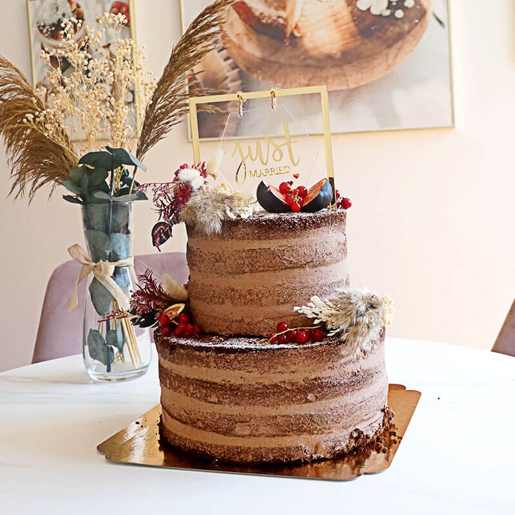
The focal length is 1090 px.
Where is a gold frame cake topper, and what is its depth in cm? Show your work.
Pixel: (273, 97)
Opposite edges: (189, 109), (329, 121)
Apparent span = √((329 − 189)² + (121 − 109)²) = 141 px
Physical span ≈ 15.0 cm
Distance from the camera = focal length × physical span ÷ apparent span = 1090 × 15.0 ÷ 141 = 116.0 cm
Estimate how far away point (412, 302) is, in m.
1.95
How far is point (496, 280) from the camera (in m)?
1.90
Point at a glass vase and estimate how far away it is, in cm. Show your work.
Pixel: (102, 307)
Opposite edges: (107, 204), (116, 380)
Apparent span = √((116 − 107)² + (380 − 204)²) = 176 px
Physical span ≈ 21.2 cm
Distance from the camera = focal length × physical span ÷ apparent span = 1090 × 21.2 ÷ 176 = 131.3 cm
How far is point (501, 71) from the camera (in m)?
1.84
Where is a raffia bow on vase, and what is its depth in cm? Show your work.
Pixel: (100, 275)
Opposite edges: (68, 252), (129, 300)
Apparent span = √((129 − 68)² + (300 − 252)²) = 78 px
Physical span ≈ 9.3 cm
Distance from the camera = focal length × physical span ÷ apparent span = 1090 × 9.3 ÷ 78 = 130.0 cm
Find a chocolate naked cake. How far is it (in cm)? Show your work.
Pixel: (269, 356)
Opposite edges: (271, 187), (273, 461)
Apparent span = √((273 − 271)² + (461 − 187)²) = 274 px
Physical span ≈ 26.8 cm
Distance from the camera = focal length × physical span ÷ apparent span = 1090 × 26.8 ÷ 274 = 106.6 cm
